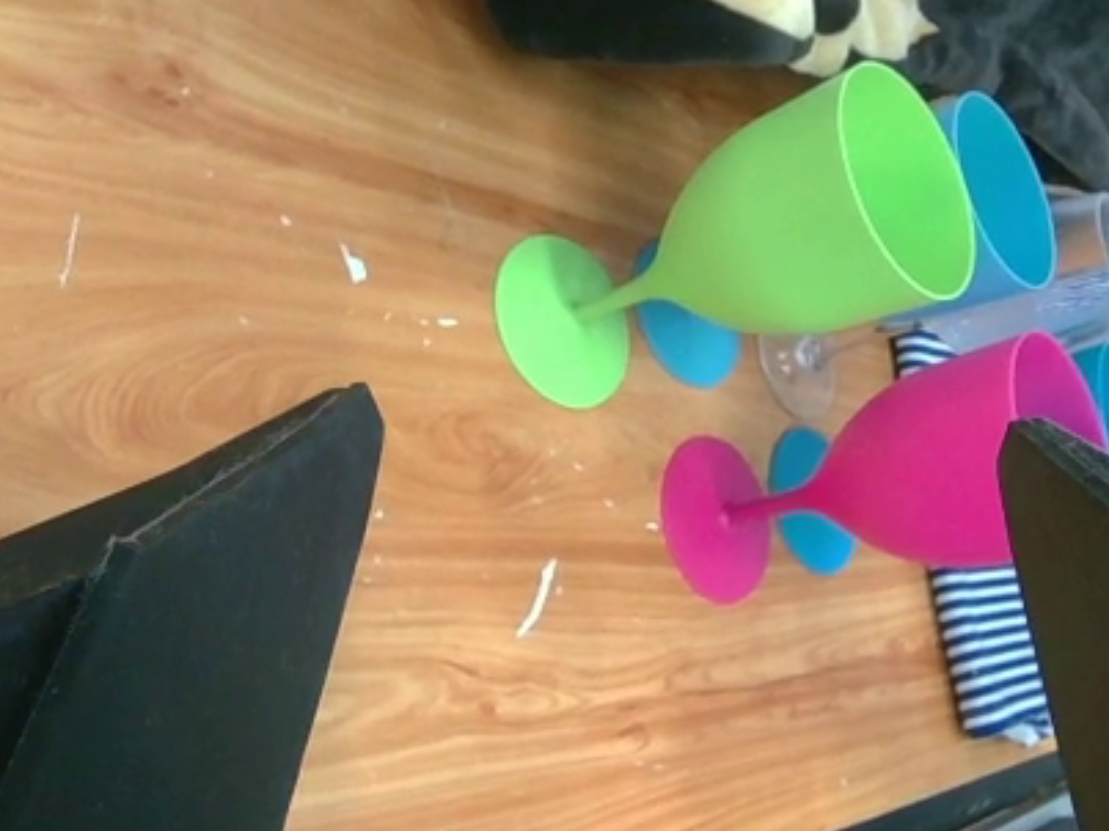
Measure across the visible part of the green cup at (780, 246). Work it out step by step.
Real size ≈ 18.4 cm
Edge pixels: (528, 379), (952, 156)
Size in the image = √((952 - 528)² + (379 - 156)²) = 479 px
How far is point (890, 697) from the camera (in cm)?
55.3
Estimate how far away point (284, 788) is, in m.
0.121
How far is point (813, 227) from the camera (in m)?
0.330
